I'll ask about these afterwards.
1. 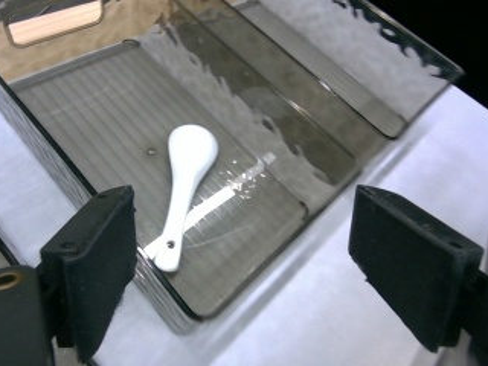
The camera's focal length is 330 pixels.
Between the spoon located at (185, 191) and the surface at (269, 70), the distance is 13 centimeters.
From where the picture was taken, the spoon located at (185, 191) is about 25 centimeters away.
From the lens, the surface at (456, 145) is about 40 centimeters away.
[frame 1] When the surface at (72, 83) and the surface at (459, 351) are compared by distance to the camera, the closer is the surface at (459, 351).
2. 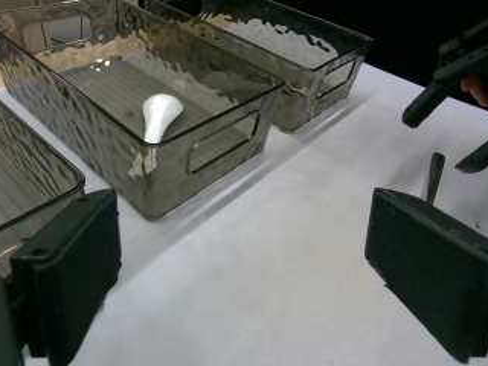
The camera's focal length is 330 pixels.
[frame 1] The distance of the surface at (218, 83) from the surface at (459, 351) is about 28 centimeters.
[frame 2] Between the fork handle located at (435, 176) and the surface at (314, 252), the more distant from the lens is the fork handle located at (435, 176).
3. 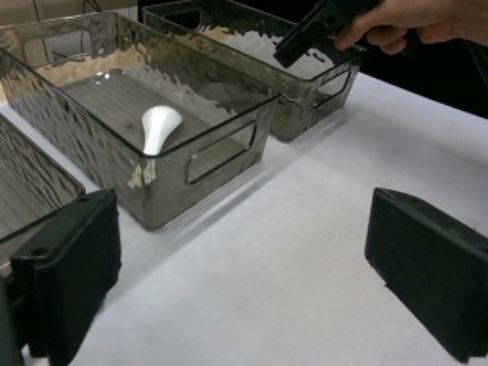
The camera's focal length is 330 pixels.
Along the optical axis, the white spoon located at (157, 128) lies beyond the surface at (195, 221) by 6 centimeters.
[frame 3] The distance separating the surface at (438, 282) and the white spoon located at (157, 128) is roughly 30 centimeters.
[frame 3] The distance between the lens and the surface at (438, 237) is 7 centimeters.
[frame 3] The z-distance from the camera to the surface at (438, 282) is 7 centimeters.
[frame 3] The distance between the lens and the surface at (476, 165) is 41 centimeters.
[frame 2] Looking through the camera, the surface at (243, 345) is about 20 centimeters away.
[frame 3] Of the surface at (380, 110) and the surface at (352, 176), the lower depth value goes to the surface at (352, 176).
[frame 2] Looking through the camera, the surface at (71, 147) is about 29 centimeters away.
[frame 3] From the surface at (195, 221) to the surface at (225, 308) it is 8 centimeters.
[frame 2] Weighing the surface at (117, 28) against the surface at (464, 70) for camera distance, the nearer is the surface at (464, 70).
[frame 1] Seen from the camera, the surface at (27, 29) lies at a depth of 25 centimeters.
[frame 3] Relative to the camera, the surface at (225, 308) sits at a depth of 22 centimeters.
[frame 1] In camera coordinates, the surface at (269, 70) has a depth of 29 centimeters.
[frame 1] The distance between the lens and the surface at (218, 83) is 29 centimeters.
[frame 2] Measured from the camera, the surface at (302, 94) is 34 centimeters away.
